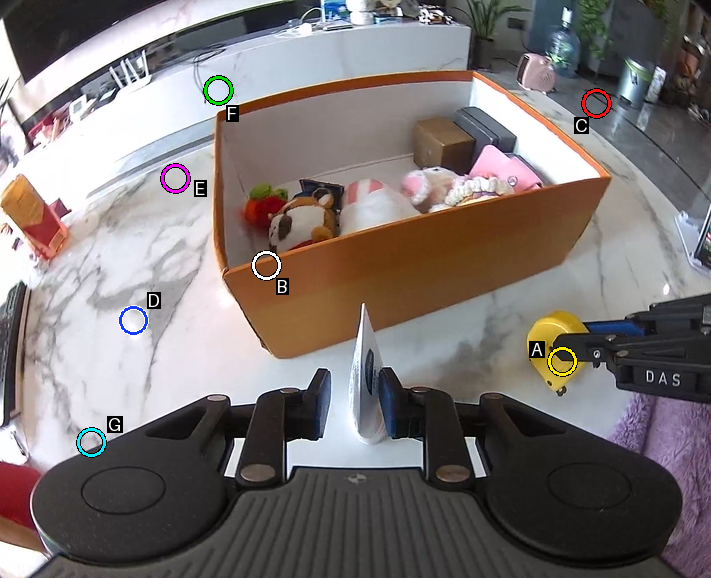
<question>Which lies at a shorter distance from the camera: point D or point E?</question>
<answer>Point D.</answer>
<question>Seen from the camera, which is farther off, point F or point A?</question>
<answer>Point F.</answer>
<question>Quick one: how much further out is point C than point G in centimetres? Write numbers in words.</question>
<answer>One hundred twenty-seven centimetres.</answer>
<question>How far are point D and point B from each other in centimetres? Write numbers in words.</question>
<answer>Twenty-one centimetres.</answer>
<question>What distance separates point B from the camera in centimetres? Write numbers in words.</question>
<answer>Sixteen centimetres.</answer>
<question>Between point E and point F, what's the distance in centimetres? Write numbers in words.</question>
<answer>One hundred twenty-four centimetres.</answer>
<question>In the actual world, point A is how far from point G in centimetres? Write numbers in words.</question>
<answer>Thirty-nine centimetres.</answer>
